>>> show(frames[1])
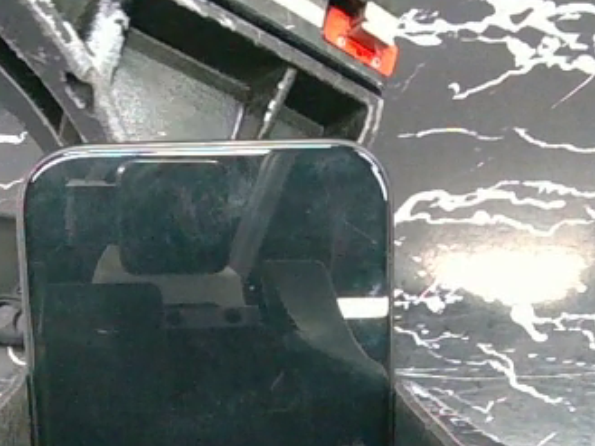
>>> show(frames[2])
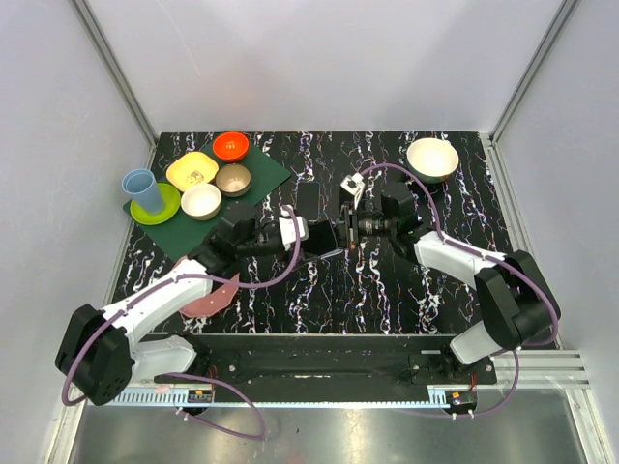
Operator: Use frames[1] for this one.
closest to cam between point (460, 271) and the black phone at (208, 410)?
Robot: The black phone at (208, 410).
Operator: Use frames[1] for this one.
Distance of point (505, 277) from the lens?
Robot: 14.0in.
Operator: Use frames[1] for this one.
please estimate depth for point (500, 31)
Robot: 17.1in.
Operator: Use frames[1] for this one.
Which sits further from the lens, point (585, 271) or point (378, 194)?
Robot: Point (585, 271).
